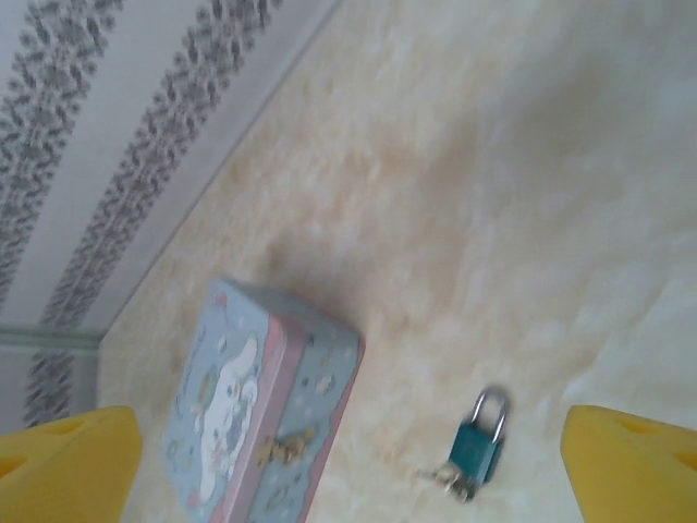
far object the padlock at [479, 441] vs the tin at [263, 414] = the tin
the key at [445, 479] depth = 10.0 inches
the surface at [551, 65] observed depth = 10.1 inches
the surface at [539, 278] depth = 9.3 inches
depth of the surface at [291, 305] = 13.5 inches
